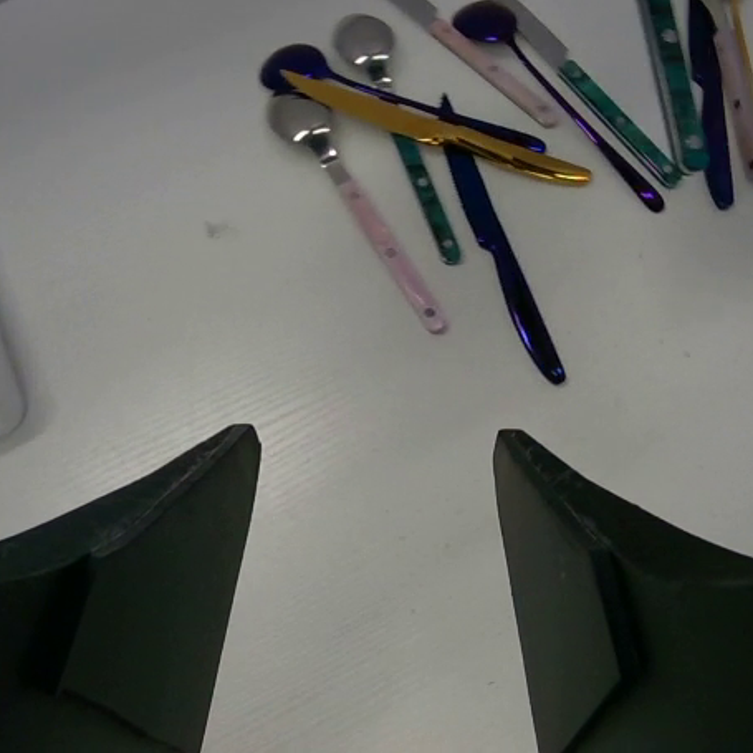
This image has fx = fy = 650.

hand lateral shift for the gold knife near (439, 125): Right 3.0 cm.
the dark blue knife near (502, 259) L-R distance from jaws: Right 6.8 cm.
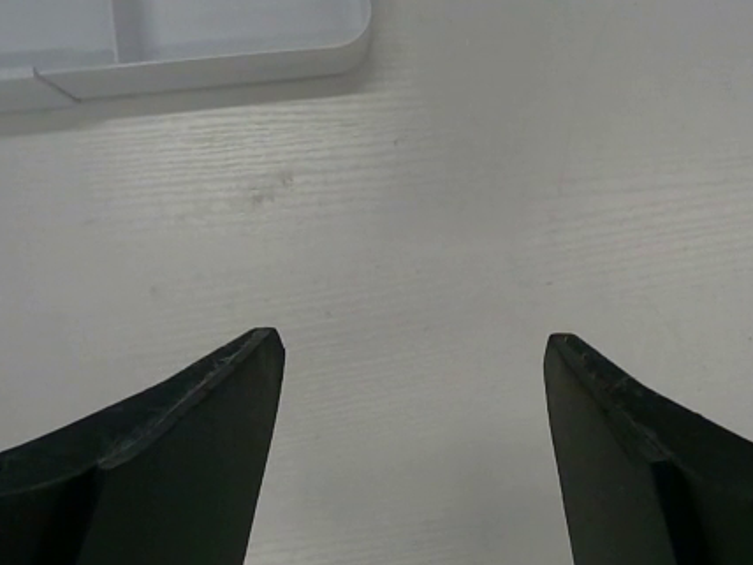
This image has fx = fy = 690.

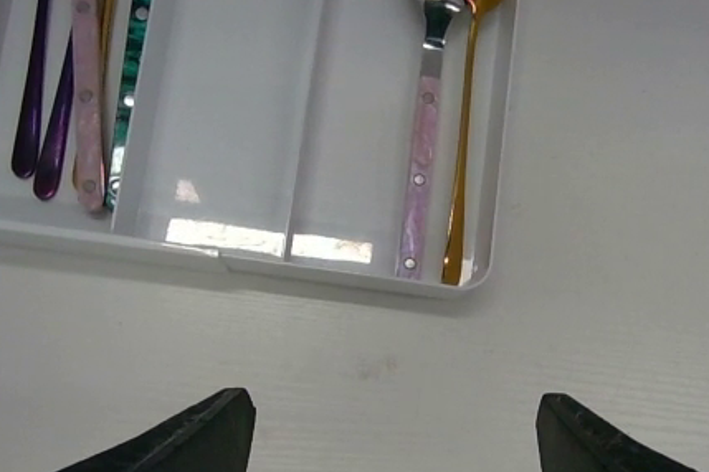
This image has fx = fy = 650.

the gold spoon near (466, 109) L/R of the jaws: Right.
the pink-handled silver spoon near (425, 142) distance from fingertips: 23.8 cm.
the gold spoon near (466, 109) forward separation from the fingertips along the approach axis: 24.2 cm.
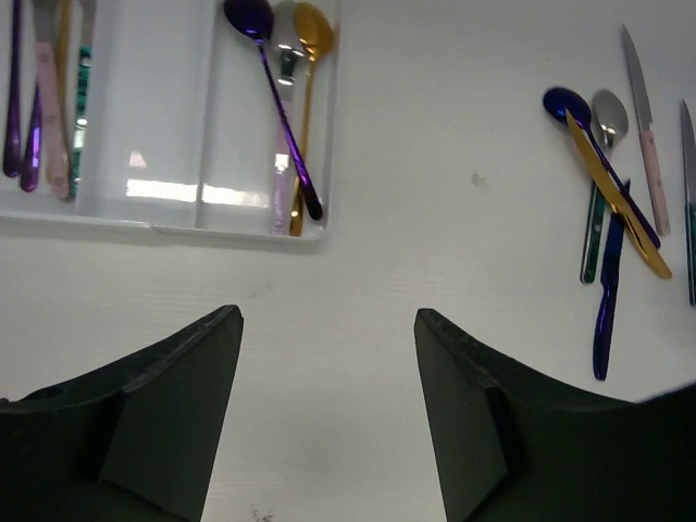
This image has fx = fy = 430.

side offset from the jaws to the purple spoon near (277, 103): Left 5.2 cm.
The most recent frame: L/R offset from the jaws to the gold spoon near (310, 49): Left 2.4 cm.
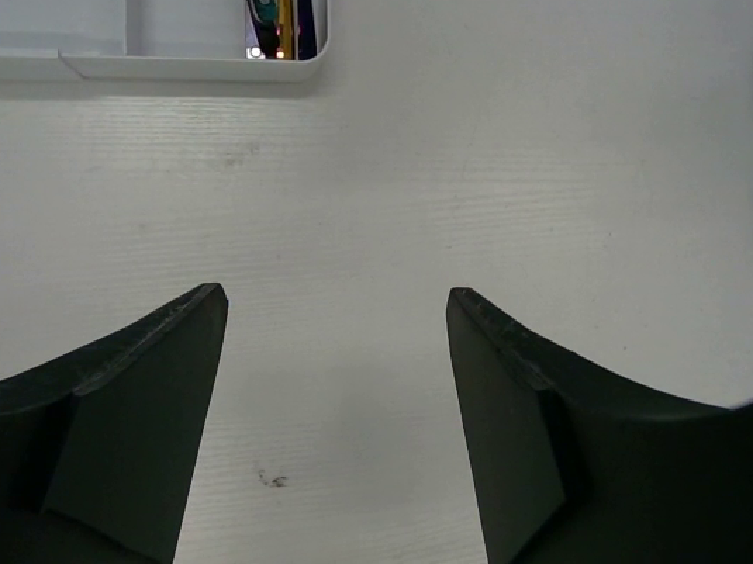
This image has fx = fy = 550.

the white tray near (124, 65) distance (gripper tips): 20.3 cm.
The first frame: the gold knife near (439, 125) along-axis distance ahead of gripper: 31.1 cm.
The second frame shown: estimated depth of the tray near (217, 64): 28.2 cm.
